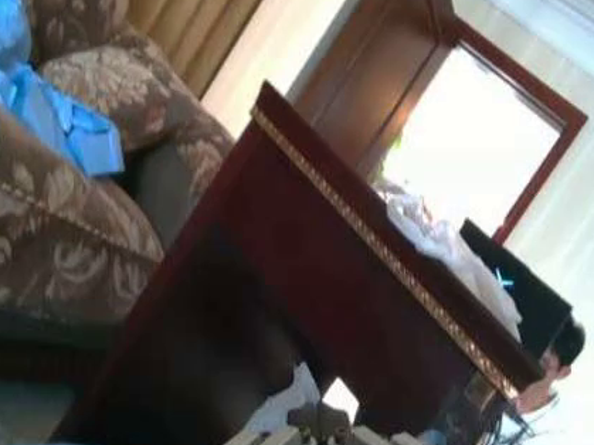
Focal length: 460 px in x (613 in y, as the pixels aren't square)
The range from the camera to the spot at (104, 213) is 40 in.
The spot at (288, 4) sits 112 in from the camera.
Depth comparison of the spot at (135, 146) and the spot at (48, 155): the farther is the spot at (135, 146).
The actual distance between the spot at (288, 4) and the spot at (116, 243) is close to 83 in.
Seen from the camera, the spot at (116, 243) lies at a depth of 41 in.
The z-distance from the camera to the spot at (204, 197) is 28 in.
